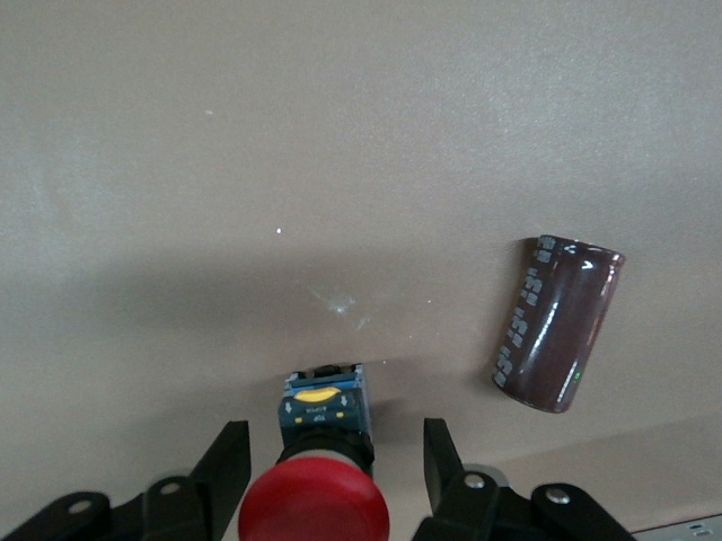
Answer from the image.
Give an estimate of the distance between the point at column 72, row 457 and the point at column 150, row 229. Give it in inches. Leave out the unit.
4.1
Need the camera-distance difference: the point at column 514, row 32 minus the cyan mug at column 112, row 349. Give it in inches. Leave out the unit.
no cyan mug visible
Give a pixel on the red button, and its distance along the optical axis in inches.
column 314, row 507, 4.2 inches
